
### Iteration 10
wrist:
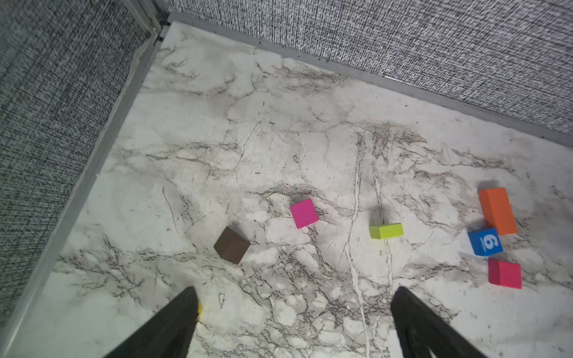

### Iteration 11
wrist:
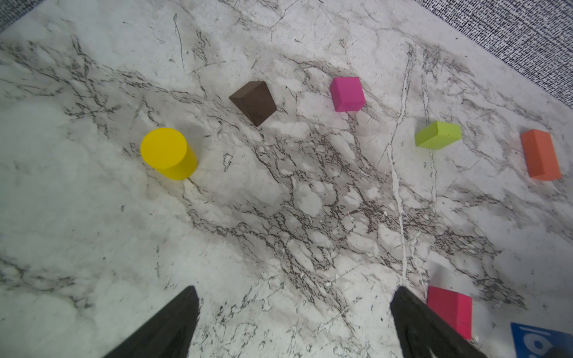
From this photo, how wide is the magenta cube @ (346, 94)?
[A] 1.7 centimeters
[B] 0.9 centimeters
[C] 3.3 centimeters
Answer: [C]
